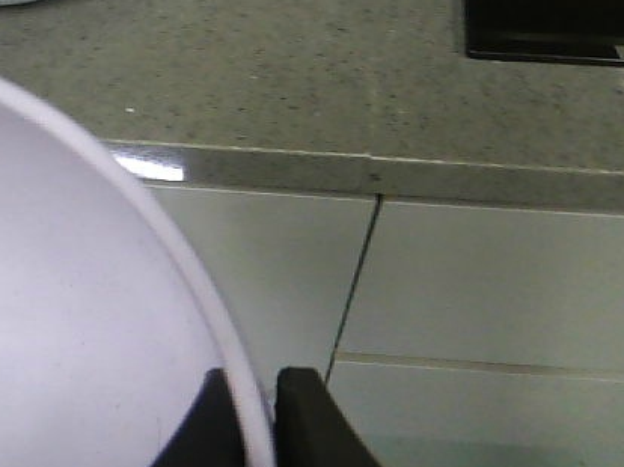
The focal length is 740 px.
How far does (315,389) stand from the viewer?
107mm

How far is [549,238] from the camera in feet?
1.802

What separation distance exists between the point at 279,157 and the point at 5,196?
0.328m

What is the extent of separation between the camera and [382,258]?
593mm

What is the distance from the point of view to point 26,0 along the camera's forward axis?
488mm

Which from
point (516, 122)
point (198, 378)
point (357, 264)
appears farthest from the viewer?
point (357, 264)

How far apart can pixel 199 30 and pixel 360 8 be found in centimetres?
11.1

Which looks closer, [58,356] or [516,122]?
[58,356]

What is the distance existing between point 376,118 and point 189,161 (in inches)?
4.80

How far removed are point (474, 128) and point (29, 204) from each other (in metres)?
0.368

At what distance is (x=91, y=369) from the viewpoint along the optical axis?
148 millimetres

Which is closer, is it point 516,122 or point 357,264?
point 516,122

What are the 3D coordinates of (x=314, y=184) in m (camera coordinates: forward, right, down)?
(0.512, 0.001, -0.034)

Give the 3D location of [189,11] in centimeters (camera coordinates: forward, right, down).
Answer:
(49.9, -8.3, -15.0)

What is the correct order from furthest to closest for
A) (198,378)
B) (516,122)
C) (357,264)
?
(357,264), (516,122), (198,378)

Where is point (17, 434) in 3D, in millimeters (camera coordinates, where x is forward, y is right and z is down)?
(150, -61, 41)

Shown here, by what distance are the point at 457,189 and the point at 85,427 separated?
39.0 cm

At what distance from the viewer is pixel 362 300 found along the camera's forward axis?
658 millimetres

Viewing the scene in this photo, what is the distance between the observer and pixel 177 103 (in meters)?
0.466

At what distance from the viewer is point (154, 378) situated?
0.144 m

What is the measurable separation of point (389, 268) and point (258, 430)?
514mm

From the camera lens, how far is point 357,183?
505 millimetres
